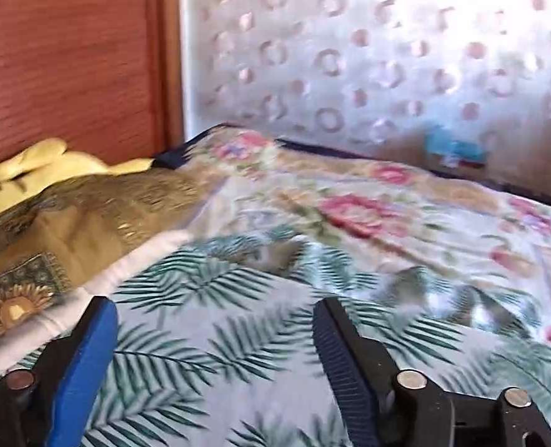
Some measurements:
estimated depth of the palm-leaf sheet at (218, 405) - 314 mm.
farther one between pixel (474, 255) and the floral quilt at (374, 204) - The floral quilt at (374, 204).
the palm-leaf sheet at (218, 405) to pixel (474, 255) straight line - 908 mm.
farthest of pixel (151, 368) and pixel (307, 78) - Pixel (307, 78).
pixel (347, 27) distance to camera - 1800 mm.
pixel (229, 30) distance from lens - 2023 mm.
viewer distance to pixel (16, 36) - 696 mm.
